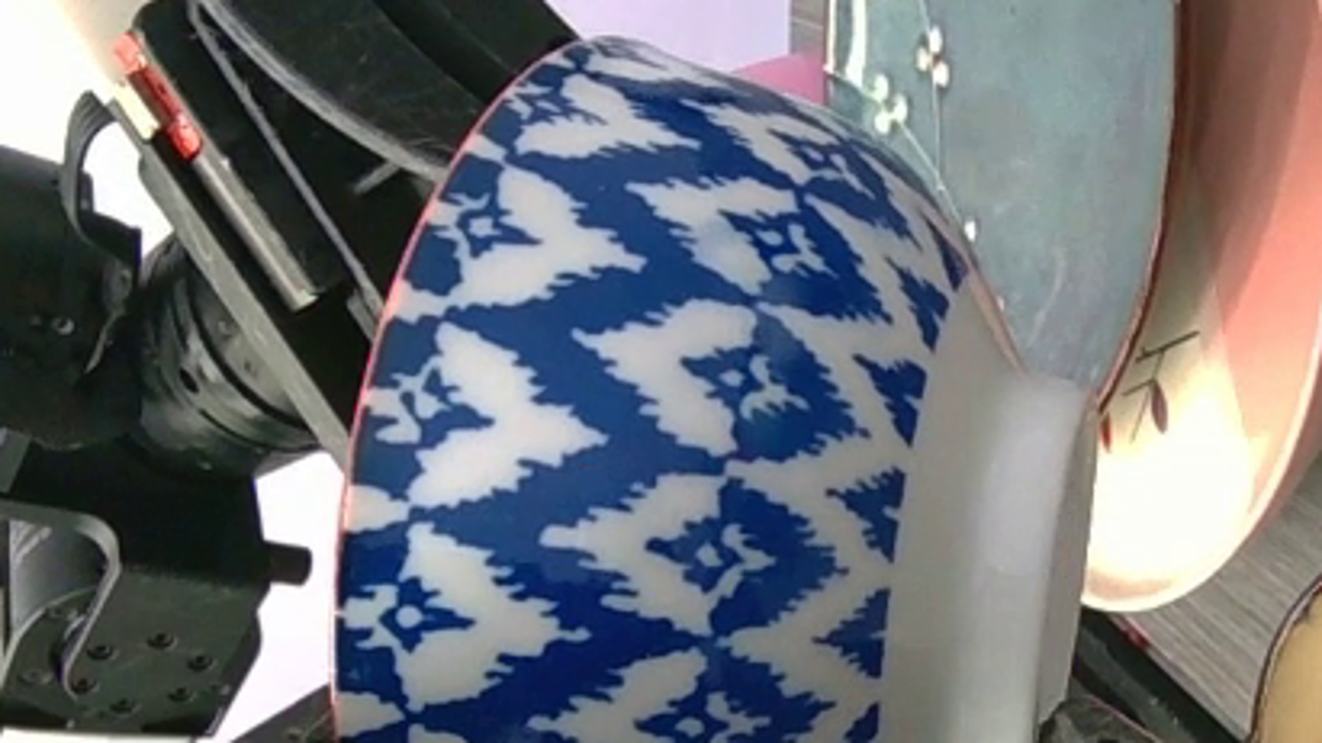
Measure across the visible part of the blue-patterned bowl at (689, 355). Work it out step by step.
Real size ≈ 6.8 cm
Opposite edges: (349, 505), (1072, 585)
Size in pixels = √((1072 - 349)² + (585 - 505)²) = 727 px
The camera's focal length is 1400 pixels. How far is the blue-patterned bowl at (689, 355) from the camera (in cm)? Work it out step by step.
Depth = focal length · real size / size in pixels = 1400 · 6.8 / 727 = 13.1 cm
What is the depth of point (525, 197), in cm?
12.4
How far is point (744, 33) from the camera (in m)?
0.69
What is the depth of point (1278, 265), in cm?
28.6
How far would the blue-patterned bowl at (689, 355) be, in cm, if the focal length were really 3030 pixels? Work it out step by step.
Depth = focal length · real size / size in pixels = 3030 · 6.8 / 727 = 28.3 cm
